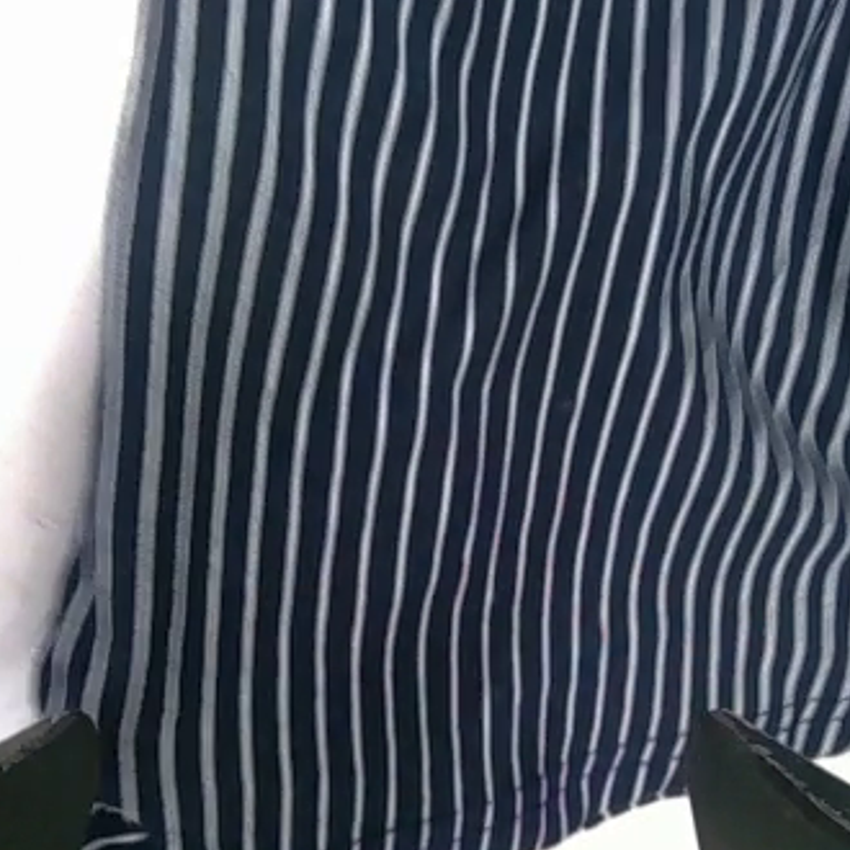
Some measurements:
I need to line up with the striped cloth at [555, 346]. How far sideways in cm? Positive means right.
2.8
Forward distance along the tool axis, fingertips to the striped cloth at [555, 346] in cm?
7.0
